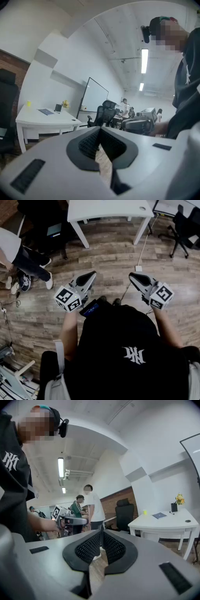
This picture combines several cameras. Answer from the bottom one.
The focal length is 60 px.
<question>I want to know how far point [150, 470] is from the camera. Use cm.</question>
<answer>Approximately 79.8 cm</answer>
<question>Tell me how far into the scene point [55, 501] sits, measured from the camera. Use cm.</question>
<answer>Approximately 428.5 cm</answer>
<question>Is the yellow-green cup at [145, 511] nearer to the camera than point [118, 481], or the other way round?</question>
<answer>The yellow-green cup at [145, 511]</answer>
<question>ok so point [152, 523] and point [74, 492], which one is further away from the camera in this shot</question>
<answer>Point [74, 492]</answer>
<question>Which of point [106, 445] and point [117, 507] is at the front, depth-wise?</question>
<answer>Point [106, 445]</answer>
